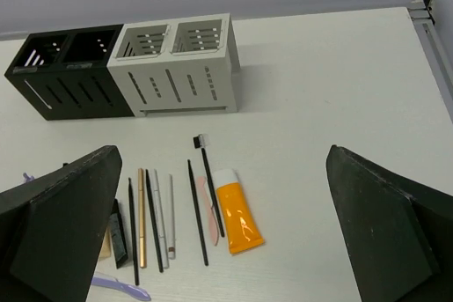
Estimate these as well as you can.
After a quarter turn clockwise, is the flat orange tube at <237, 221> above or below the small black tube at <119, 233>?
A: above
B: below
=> B
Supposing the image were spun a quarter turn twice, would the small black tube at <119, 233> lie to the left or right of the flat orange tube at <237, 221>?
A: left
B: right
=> B
